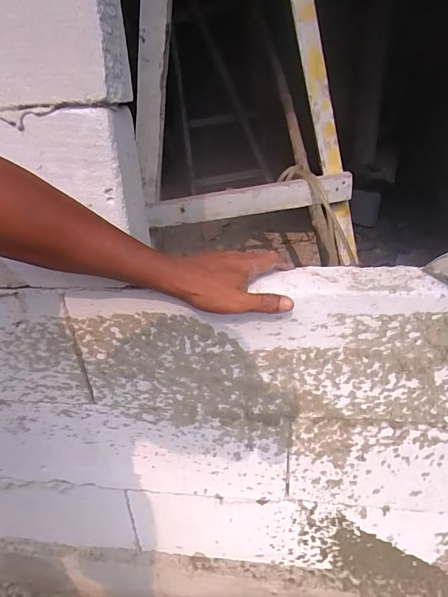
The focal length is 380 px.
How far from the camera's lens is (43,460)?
63.3cm

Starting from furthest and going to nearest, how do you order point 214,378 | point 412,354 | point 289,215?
point 289,215
point 214,378
point 412,354

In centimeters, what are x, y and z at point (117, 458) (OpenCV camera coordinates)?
(-17.2, 25.9, 61.1)

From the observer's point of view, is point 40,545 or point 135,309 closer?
point 135,309

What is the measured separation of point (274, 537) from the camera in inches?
26.18

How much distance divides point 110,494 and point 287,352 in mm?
433

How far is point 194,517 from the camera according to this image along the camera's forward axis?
664mm

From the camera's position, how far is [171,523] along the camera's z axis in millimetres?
680

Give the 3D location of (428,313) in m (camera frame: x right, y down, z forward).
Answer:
(0.229, 0.017, 0.422)

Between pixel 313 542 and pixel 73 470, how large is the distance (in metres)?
0.435

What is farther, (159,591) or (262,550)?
(159,591)

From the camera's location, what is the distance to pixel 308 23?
662mm

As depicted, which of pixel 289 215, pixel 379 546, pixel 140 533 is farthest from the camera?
pixel 289 215

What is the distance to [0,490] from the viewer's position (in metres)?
0.686

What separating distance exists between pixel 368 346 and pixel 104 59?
40.6 cm

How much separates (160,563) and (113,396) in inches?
16.50

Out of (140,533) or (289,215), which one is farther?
(289,215)

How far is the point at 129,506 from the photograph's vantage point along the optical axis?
0.667 meters

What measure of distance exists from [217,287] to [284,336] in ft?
0.370

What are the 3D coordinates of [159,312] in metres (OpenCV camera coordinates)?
(-0.080, 0.018, 0.466)

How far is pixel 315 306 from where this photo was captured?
0.438m

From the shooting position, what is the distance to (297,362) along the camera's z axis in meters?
0.480

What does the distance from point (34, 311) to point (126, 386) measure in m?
0.159
